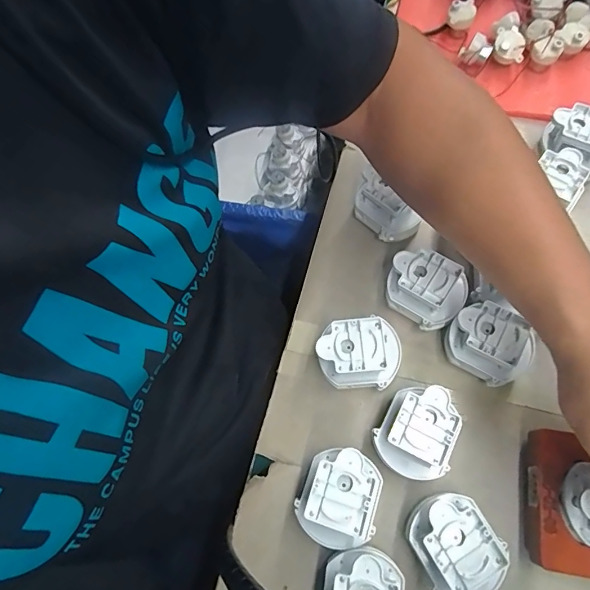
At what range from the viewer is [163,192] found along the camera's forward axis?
0.247 metres

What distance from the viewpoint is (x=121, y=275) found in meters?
0.229

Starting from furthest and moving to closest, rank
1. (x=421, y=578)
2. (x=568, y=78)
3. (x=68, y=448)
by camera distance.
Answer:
1. (x=568, y=78)
2. (x=421, y=578)
3. (x=68, y=448)

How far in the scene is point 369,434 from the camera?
0.360m

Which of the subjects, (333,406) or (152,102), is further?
(333,406)

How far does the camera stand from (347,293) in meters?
0.415

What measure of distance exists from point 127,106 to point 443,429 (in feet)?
0.963

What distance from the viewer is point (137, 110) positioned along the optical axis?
22.0 cm

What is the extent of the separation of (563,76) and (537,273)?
37.5cm

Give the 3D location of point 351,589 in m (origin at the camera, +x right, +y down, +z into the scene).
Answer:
(0.039, 0.202, 0.281)

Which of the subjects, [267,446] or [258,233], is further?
[258,233]

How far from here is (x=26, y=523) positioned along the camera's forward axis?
20.0 centimetres

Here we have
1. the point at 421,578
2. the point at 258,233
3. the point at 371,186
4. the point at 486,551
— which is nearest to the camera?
the point at 486,551

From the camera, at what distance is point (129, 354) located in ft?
0.797

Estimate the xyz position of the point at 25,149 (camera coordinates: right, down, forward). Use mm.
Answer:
(-103, -55, 168)

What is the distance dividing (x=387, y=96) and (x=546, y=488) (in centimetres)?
31.1

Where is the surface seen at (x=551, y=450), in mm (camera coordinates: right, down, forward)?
(204, 123, 320)

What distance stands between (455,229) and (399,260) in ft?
0.256

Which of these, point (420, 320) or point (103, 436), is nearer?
point (103, 436)

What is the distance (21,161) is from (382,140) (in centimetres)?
22.5

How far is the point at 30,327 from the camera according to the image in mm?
191

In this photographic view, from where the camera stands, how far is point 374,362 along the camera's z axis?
337 mm

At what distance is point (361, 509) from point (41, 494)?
0.664 feet
